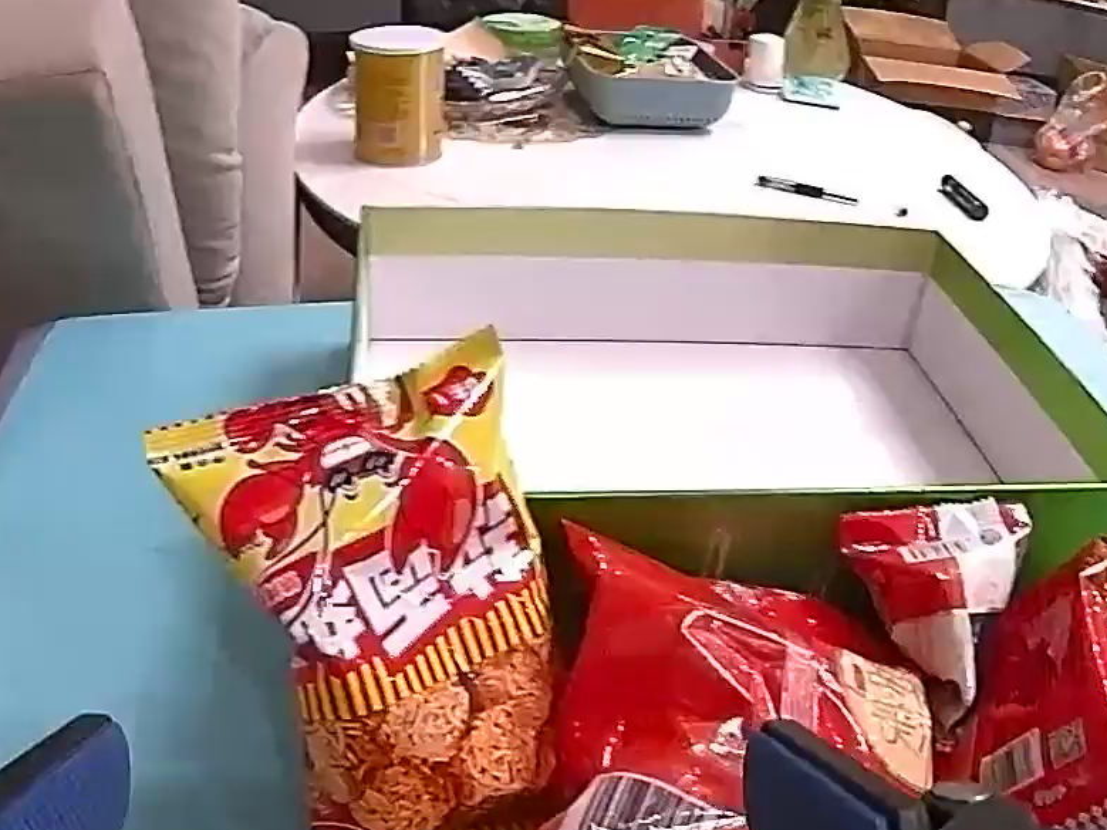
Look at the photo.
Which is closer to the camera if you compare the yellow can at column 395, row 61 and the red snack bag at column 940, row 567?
The red snack bag.

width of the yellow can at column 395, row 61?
7.8 cm.

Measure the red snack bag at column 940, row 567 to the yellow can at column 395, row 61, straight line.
72.6 cm.

